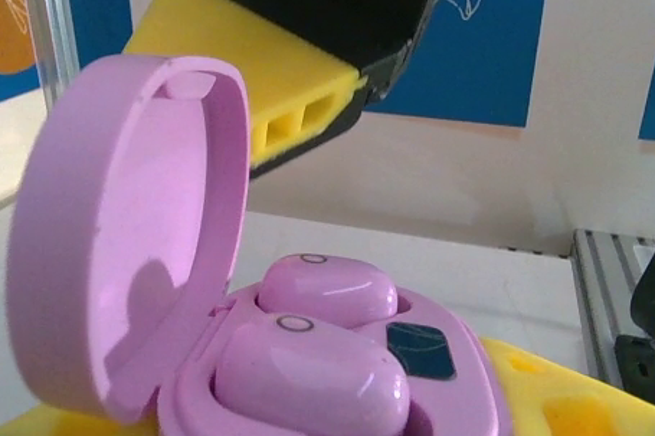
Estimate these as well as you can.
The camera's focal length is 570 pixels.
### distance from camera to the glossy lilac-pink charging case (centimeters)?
~6.7 centimeters.

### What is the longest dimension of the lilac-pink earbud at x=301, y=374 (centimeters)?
~2.1 centimeters.

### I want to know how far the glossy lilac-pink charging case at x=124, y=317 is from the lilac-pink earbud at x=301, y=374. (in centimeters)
~2.4 centimeters.

